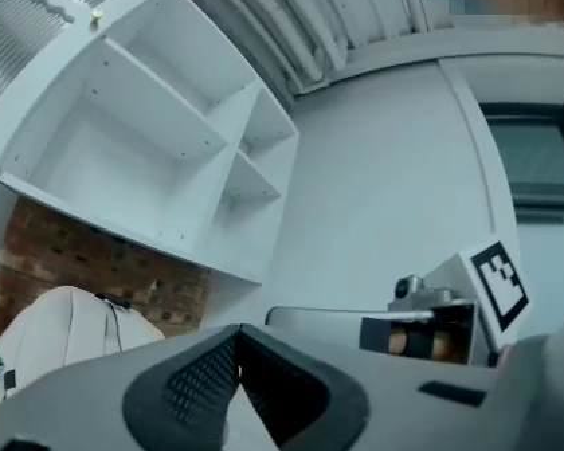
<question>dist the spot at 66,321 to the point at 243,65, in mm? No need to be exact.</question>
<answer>813</answer>
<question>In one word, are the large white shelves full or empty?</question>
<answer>Empty</answer>
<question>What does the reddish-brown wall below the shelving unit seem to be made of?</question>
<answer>It seems to be made of brick.</answer>
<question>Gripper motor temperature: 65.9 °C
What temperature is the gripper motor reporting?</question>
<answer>The gripper motor is reporting 65.9 °C.</answer>
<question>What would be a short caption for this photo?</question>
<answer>Tilted wrist-camera view of white shelving in a room</answer>
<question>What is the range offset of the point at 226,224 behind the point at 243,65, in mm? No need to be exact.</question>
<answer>243</answer>
